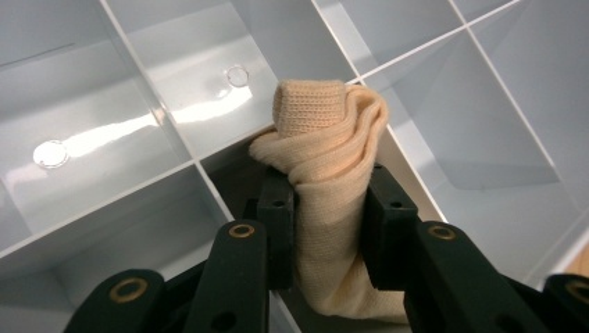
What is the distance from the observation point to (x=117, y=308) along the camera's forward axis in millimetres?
52

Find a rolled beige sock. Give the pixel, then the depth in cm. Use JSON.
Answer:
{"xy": [327, 174], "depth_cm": 7.9}

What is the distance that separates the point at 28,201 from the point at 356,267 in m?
0.123

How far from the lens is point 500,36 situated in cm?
16.5

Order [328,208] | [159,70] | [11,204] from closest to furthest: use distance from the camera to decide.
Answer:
[328,208]
[11,204]
[159,70]

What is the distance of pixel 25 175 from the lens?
11.6 cm

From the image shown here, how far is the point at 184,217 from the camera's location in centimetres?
12.9

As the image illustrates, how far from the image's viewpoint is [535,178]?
0.135m

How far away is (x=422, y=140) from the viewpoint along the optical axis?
0.173 m

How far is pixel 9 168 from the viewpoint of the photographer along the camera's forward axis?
11.5cm

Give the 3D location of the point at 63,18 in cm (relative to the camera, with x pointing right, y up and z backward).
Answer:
(-8.9, 5.7, -11.5)

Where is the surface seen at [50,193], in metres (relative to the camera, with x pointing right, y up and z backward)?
(-0.095, -0.010, -0.117)

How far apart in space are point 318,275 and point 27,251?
0.241 ft

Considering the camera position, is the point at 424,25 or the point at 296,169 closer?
the point at 296,169

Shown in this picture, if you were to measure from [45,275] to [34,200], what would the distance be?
0.096ft

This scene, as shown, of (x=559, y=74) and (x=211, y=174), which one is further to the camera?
(x=559, y=74)

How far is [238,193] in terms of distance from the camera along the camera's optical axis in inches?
5.05

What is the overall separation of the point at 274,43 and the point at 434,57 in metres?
0.076
